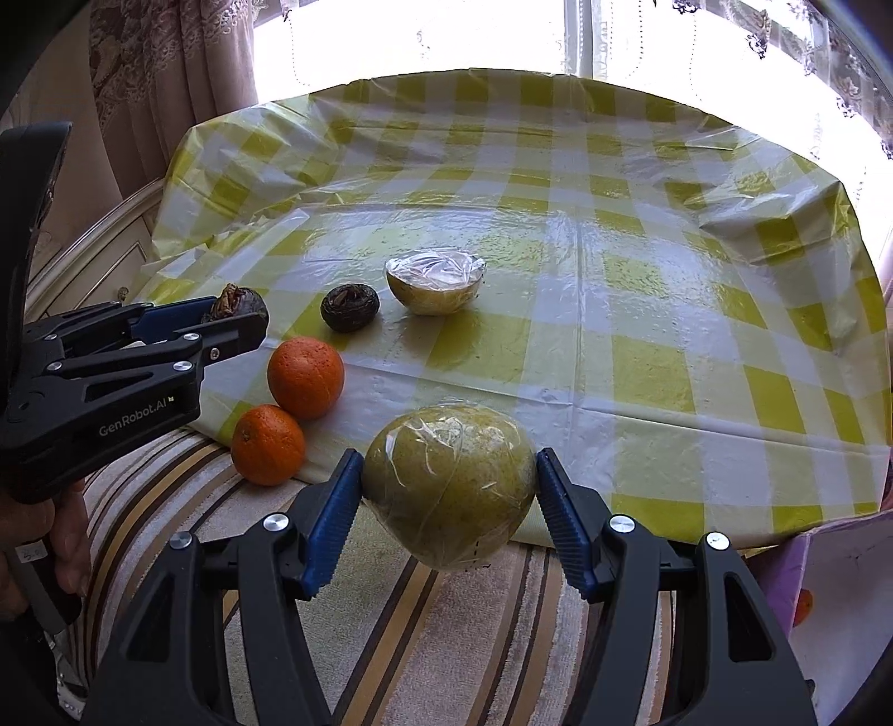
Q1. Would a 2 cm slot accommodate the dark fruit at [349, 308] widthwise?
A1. no

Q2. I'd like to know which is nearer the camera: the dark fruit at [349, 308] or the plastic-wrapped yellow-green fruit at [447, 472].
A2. the plastic-wrapped yellow-green fruit

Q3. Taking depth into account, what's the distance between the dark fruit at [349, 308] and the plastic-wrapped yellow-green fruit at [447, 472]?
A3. 15.5 cm

